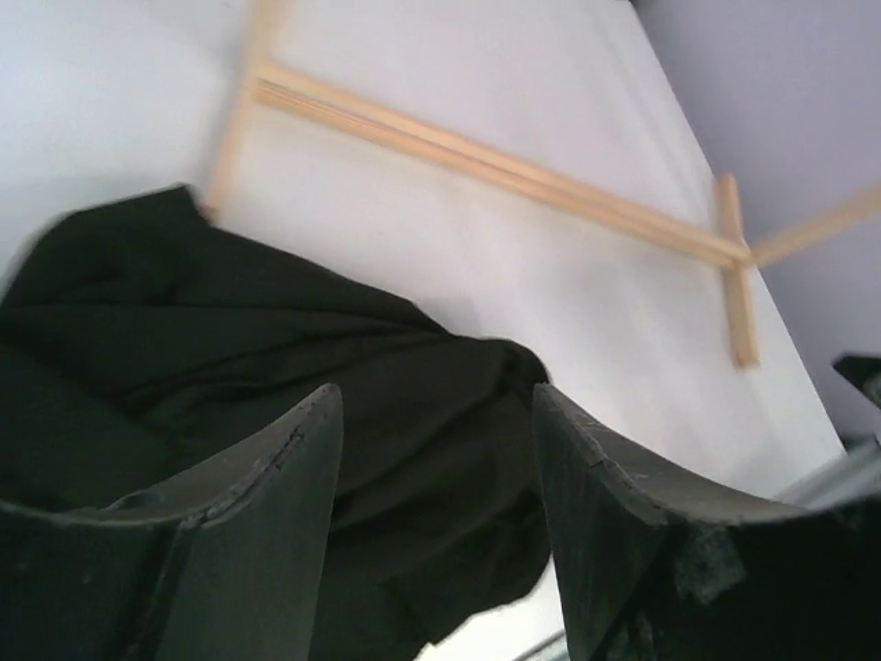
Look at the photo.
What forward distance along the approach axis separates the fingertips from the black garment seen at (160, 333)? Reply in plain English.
12.1 cm along the approach axis.
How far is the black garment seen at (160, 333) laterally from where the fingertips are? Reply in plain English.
Roughly 16.6 cm left for the black garment seen at (160, 333).
